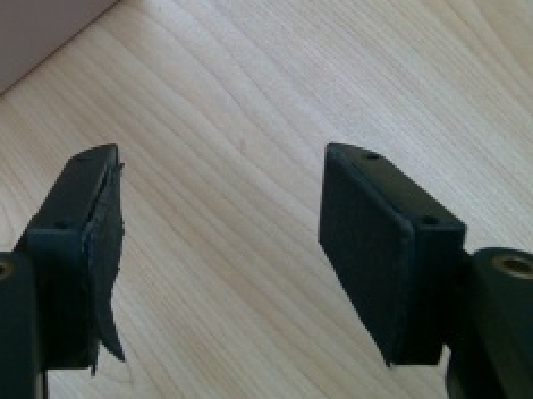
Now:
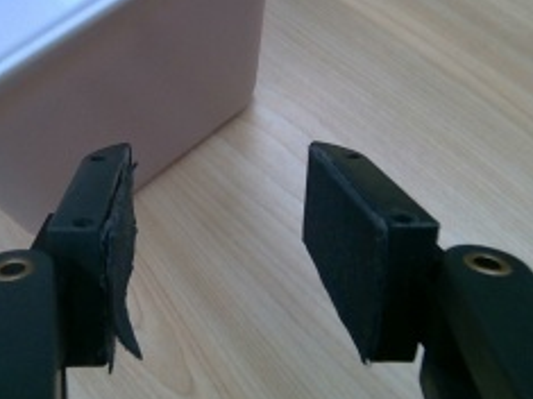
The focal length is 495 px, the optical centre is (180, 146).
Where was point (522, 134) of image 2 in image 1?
[435, 21]
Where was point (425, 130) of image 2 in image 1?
[332, 16]
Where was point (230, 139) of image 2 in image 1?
[112, 29]
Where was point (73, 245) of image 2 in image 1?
on the gripper
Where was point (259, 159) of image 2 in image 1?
[145, 53]
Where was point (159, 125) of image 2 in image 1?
[9, 20]
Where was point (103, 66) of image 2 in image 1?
out of view
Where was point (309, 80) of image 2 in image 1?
out of view
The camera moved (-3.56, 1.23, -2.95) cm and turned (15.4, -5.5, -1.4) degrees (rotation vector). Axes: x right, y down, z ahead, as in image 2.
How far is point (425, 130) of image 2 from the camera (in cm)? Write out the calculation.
In image 1: (332, 16)
Lens distortion: small
Corrected for the turn = (332, 16) rotated by (-15.4, 5.5, 1.4) degrees = (382, 154)
Disparity in x = 382 - 425 = -43 px
Pixels from centre = 382 - 180 = 202 px
Depth = (focal length * move right - pixels from centre * move ahead) / disparity = (495 * (-3.56) - 202 * (-2.95)) / (-43) = (-1762.2 - (-595.9)) / (-43) = -1166.3 / (-43) = 27.1 cm
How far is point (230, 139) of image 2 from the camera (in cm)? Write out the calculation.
In image 1: (112, 29)
Lens distortion: small
Corrected for the turn = (112, 29) rotated by (-15.4, 5.5, 1.4) degrees = (163, 164)
Disparity in x = 163 - 230 = -67 px
Pixels from centre = 163 - 180 = -17 px
Depth = (focal length * move right - pixels from centre * move ahead) / disparity = (495 * (-3.56) - (-17) * (-2.95)) / (-67) = (-1762.2 - 50.15) / (-67) = -1812.35 / (-67) = 27.0 cm
